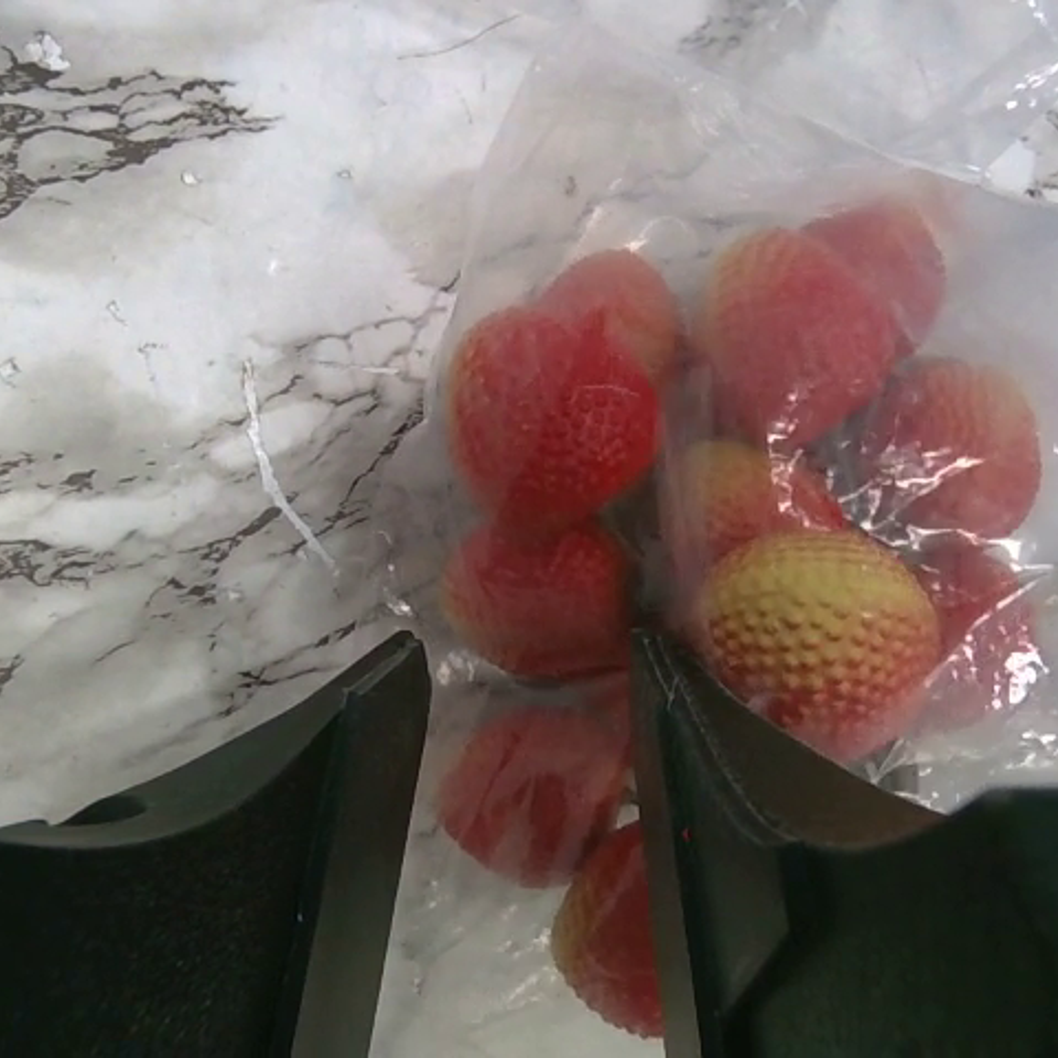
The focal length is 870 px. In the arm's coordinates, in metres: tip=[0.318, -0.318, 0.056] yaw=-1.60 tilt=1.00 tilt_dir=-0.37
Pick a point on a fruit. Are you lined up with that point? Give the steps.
Fruit: at (816, 627)
Where the gripper would land if lowered straight down: (517, 646)
Offset right in the picture ≈ 0.026 m
Offset up in the picture ≈ 0.005 m
Picture right, in the arm's axes = (cos(yaw), sin(yaw)) = (cos(-1.60), sin(-1.60)) = (-0.029, -1.000)
Picture up, in the arm's axes = (-sin(yaw), cos(yaw)) = (1.000, -0.029)
Move = offset right × picture right + offset up × picture up = 0.026 × (-0.029, -1.000) + 0.005 × (1.000, -0.029) = (0.004, -0.026) m
Goal = tip + move = (0.318, -0.318) + (0.004, -0.026) = (0.322, -0.344) m
Length of the move = √(0.004² + (-0.026)²) = 0.026 m
Lined up (within 0.02 m)? 0.026 ≥ 0.02, so no
